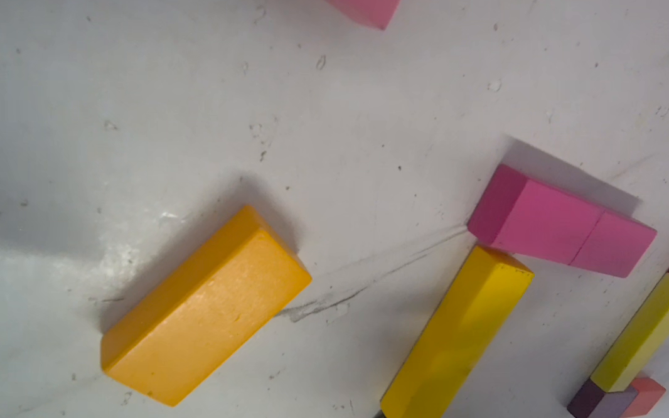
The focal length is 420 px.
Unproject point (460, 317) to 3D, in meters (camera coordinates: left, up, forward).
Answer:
(-0.055, -0.045, 0.185)

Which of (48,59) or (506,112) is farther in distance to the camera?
(506,112)

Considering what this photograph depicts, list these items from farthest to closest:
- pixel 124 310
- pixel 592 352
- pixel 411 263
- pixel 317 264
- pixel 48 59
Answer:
pixel 592 352 → pixel 411 263 → pixel 317 264 → pixel 124 310 → pixel 48 59

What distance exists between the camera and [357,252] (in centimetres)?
15.7

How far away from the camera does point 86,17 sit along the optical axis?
9.2 cm

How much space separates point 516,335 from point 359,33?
18.8 cm

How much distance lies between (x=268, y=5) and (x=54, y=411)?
133 mm

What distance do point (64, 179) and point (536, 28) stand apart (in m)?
0.151

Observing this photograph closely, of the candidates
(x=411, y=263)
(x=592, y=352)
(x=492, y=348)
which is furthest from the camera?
(x=592, y=352)

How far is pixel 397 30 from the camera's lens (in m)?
0.125

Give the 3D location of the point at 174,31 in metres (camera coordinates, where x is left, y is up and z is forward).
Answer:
(0.038, 0.039, 0.100)

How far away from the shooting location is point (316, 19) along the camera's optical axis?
0.114 metres

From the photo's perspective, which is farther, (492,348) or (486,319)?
(492,348)

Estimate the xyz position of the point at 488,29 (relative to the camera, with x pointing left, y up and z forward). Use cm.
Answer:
(-4.9, 5.3, 14.0)

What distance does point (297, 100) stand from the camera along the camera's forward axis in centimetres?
12.1

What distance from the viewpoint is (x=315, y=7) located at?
0.113 m

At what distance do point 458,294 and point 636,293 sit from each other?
0.175 m

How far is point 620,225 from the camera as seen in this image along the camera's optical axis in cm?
20.2

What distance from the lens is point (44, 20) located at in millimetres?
89

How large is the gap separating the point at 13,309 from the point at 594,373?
35.5cm

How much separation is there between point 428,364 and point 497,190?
8.1 cm

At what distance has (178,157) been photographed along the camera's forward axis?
11.3 cm

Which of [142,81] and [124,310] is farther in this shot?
[124,310]
